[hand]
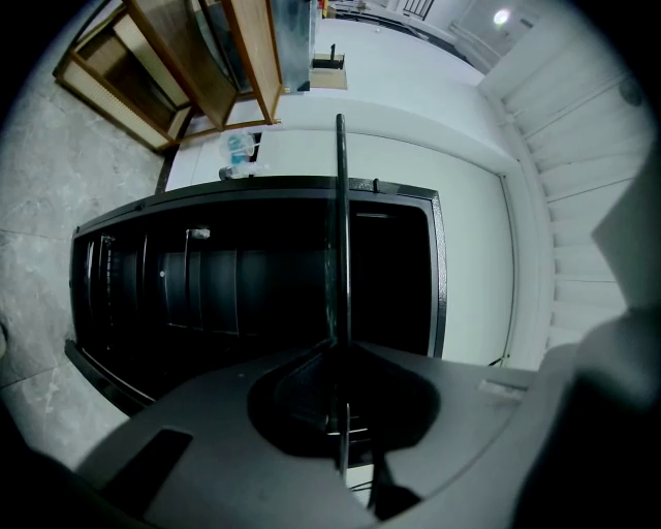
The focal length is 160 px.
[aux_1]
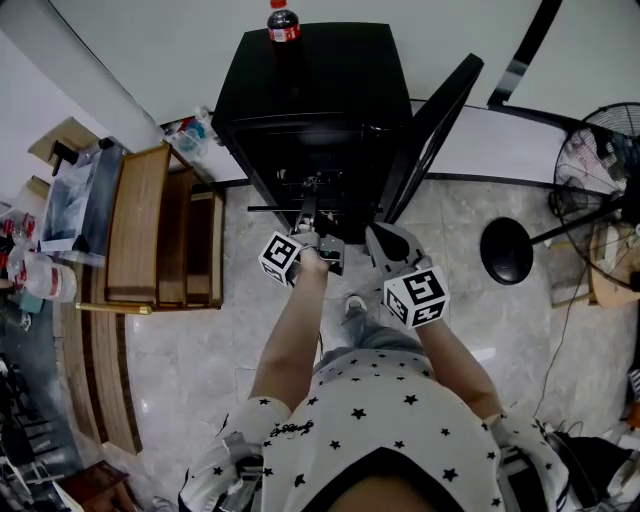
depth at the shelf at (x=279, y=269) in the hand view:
460 mm
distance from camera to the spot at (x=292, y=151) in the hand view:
727 mm
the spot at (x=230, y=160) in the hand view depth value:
613 mm
